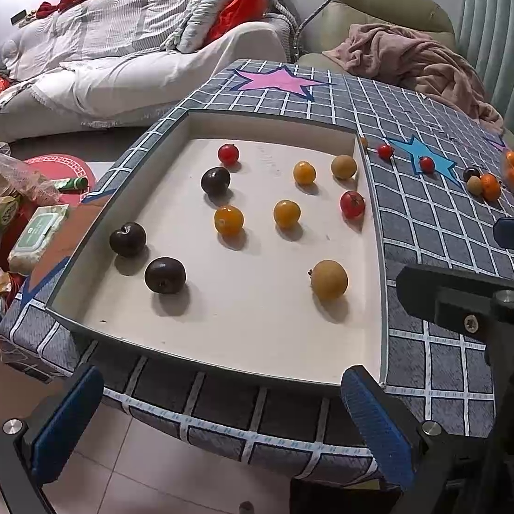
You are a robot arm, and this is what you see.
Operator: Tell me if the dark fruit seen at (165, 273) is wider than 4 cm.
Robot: No
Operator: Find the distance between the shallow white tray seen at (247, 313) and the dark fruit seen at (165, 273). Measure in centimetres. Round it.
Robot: 6 cm
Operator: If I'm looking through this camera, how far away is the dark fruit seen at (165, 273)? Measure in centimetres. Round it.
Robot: 18 cm
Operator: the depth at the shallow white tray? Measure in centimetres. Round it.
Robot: 19 cm
